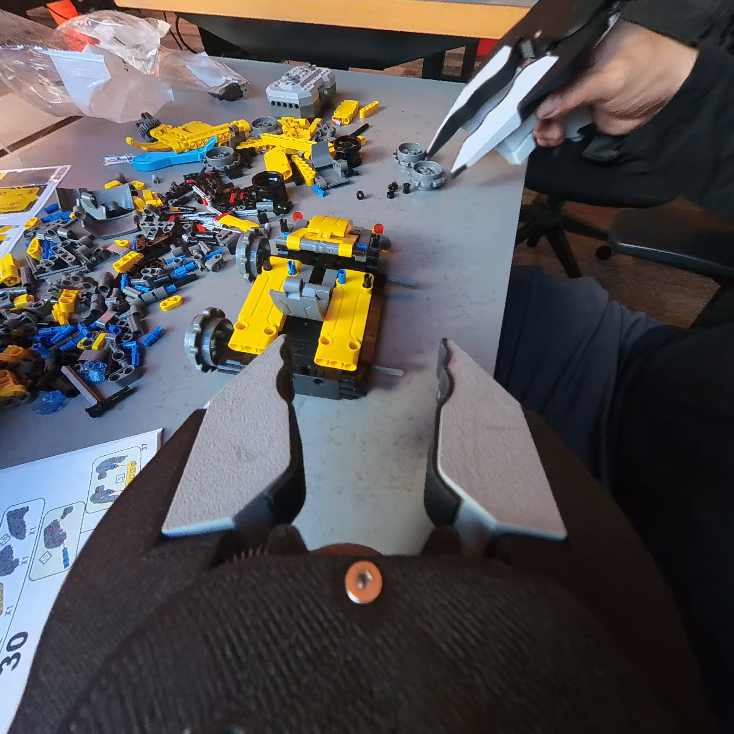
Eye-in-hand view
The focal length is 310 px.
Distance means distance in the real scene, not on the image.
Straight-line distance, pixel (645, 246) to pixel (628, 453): 234mm.
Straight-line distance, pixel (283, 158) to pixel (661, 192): 915mm.
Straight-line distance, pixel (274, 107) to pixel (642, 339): 497mm.
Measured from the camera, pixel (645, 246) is 325mm away.
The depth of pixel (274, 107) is 389mm.
